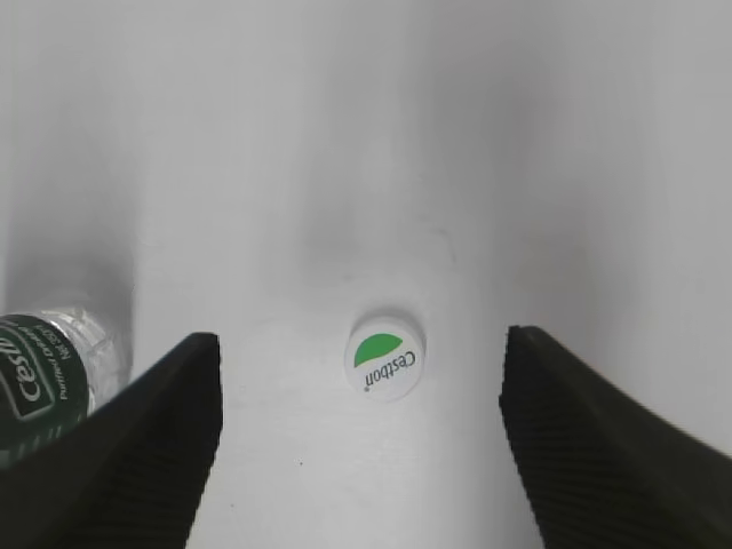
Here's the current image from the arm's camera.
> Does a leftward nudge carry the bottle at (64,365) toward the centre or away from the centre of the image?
Away from the centre
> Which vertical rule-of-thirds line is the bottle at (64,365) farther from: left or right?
Right
